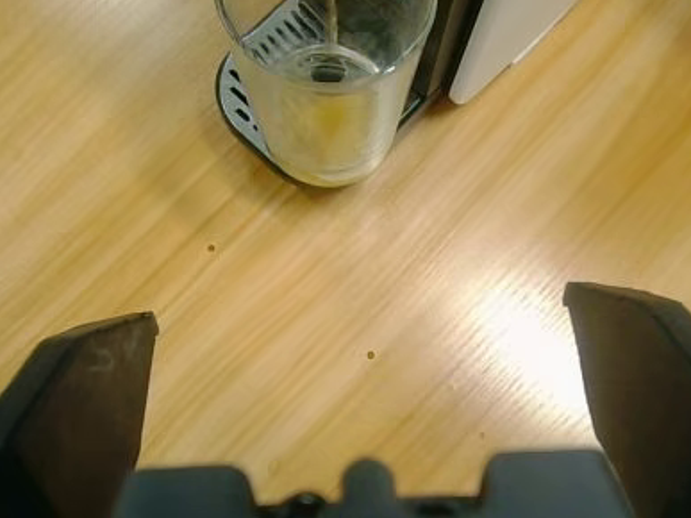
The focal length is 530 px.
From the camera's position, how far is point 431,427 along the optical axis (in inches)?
10.17

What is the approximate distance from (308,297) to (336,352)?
32 millimetres

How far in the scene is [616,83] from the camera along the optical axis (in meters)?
0.32

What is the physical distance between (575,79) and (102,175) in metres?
0.26

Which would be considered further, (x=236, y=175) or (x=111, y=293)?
(x=236, y=175)

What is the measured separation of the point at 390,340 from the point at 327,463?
7.0cm

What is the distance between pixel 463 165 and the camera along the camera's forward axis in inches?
11.72

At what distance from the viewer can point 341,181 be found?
269 mm

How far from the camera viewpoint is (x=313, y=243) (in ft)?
0.92

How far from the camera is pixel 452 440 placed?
0.844ft

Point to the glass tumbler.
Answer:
(324, 31)

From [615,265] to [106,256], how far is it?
0.873 feet

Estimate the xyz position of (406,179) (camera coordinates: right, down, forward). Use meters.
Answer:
(0.032, -0.041, 0.294)

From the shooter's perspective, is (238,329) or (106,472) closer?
(106,472)

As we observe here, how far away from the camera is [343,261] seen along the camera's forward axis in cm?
28.0

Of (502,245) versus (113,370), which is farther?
(502,245)

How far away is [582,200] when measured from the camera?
0.970ft

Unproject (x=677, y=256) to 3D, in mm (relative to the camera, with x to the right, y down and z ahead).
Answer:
(180, -1, 290)
